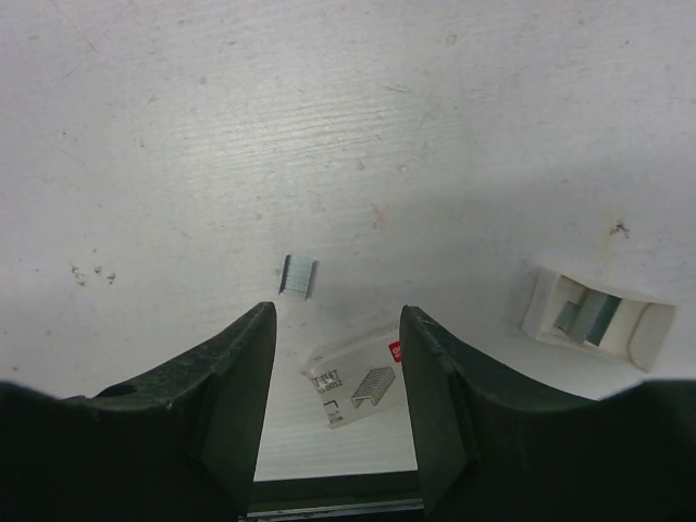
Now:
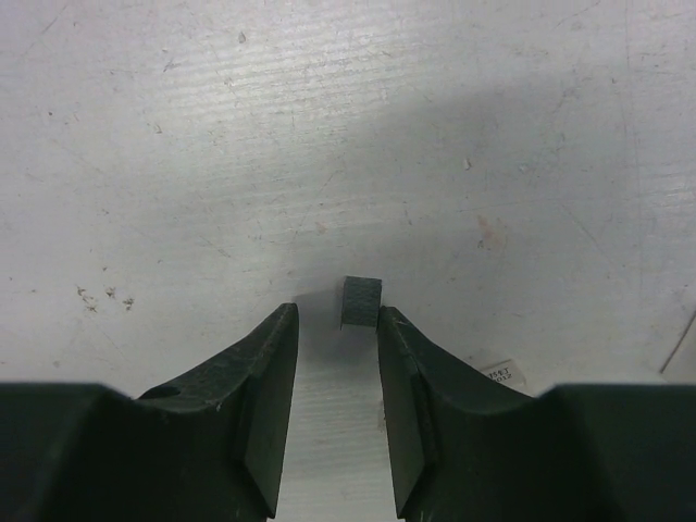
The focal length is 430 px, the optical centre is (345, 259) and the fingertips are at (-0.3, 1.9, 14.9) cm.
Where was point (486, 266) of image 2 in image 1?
[381, 242]
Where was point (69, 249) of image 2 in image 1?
[68, 235]
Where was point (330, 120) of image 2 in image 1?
[263, 136]
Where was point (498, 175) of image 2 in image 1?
[384, 174]
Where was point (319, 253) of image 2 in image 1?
[257, 235]
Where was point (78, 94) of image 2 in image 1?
[86, 119]
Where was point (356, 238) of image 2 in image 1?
[284, 222]
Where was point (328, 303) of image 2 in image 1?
[265, 274]
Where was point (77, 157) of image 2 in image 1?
[81, 164]
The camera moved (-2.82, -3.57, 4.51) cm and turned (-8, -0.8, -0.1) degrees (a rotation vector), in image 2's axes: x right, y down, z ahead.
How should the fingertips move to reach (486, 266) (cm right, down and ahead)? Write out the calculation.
Same point in image 1: (381, 242)
Lens distortion: small
Without the rotation = (381, 242) rotated by (8, 0.8, 0.1) degrees = (388, 181)
Parallax in x = 388 − 486 = -98 px
Pixels from centre = 388 − 345 = 43 px
Depth = (focal length × move right − pixels from centre × move ahead) / parallax = (430 × (-2.82) − 43 × 4.51) / (-98) = (-1212.6 − 193.93) / (-98) = -1406.53 / (-98) = 14.4 cm
Right of the camera = (x − centre x) × depth / focal length = (486 − 345) × 14.4 / 430 = 4.7 cm
Down from the camera = (y − centre y) × depth / focal length = (266 − 259) × 14.4 / 430 = 0.2 cm
From the fingertips = (right, down, depth) − fingertips = (4.7, 0.2, 14.4) − (-0.3, 1.9, 14.9) = (5.0, -1.7, -0.5) cm
Would the fingertips close on that exact spot? maybe
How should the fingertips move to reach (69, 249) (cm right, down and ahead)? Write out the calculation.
Same point in image 1: (68, 235)
Lens distortion: small
Without the rotation = (68, 235) rotated by (8, 0.8, 0.1) degrees = (72, 174)
Parallax in y = 174 − 249 = -75 px
Pixels from centre = 174 − 259 = -85 px
Depth = (focal length × move down − pixels from centre × move ahead) / parallax = (430 × (-3.57) − (-85) × 4.51) / (-75) = (-1535.1 − (-383.35)) / (-75) = -1151.75 / (-75) = 15.4 cm
Right of the camera ≈ -10.0 cm
Down from the camera ≈ -0.4 cm
From the fingertips = (right, down, depth) − fingertips = (-10.0, -0.4, 15.4) − (-0.3, 1.9, 14.9) = (-9.7, -2.3, 0.5) cm
Would the fingertips close on that exact spot? no
